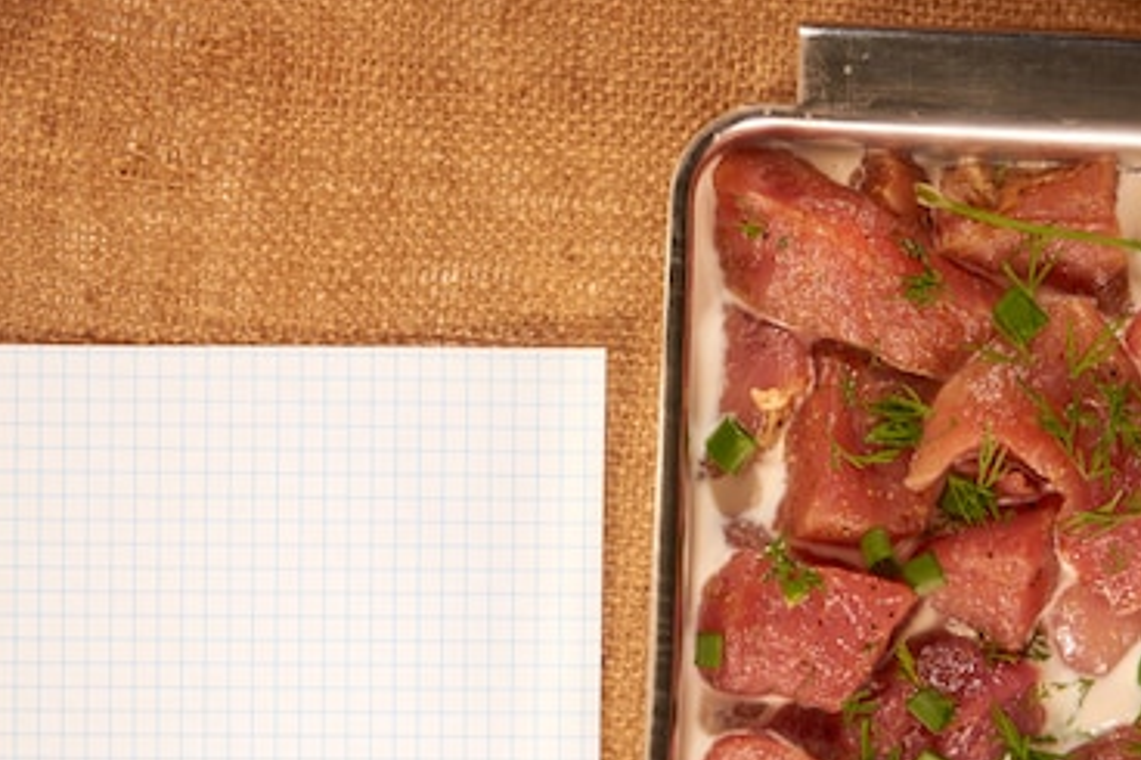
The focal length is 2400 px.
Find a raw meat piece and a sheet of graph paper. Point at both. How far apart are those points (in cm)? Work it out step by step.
Raw meat piece: pixel (841, 265), depth ≈ 48.6 cm
Sheet of graph paper: pixel (137, 680), depth ≈ 52.4 cm
Gap in the image plane ≈ 17.1 cm
Depth gap = 52.4 - 48.6 = 3.8 cm
Straight-line distance = √(gap in the image plane² + depth gap²) = √(17.1² + 3.8²) = 17.5 cm
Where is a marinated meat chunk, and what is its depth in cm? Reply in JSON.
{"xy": [1065, 448], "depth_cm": 48.7}
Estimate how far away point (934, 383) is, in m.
0.498
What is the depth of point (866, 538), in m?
0.496
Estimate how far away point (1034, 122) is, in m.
0.482
